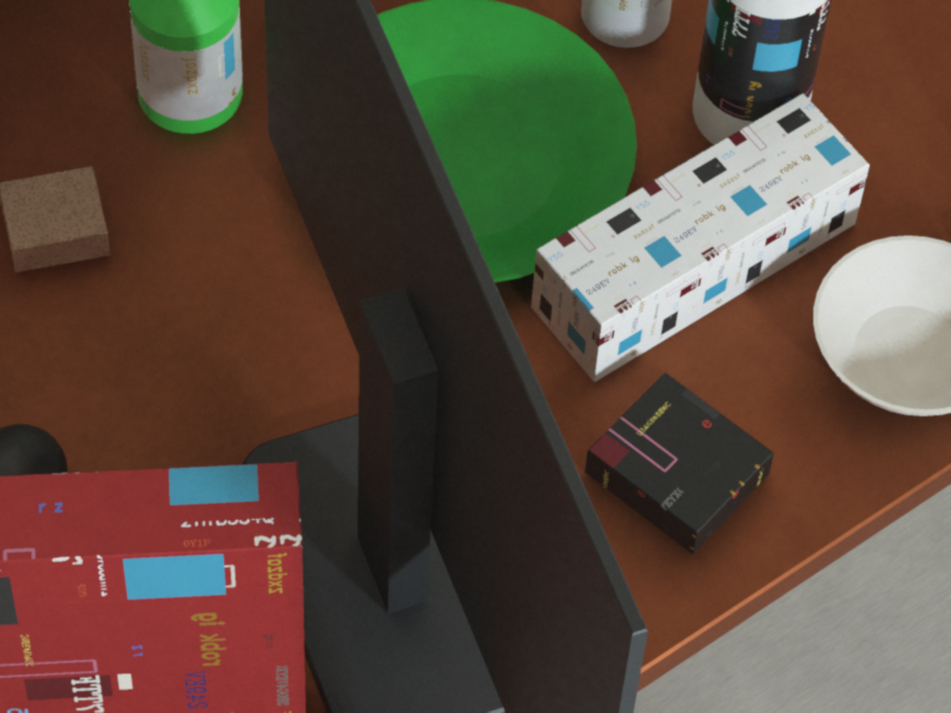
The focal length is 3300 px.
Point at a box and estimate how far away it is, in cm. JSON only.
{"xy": [54, 219], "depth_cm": 209.1}
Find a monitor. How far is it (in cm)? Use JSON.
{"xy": [428, 425], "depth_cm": 179.5}
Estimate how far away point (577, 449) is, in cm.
204.8
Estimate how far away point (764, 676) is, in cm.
300.3
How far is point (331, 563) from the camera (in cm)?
199.0
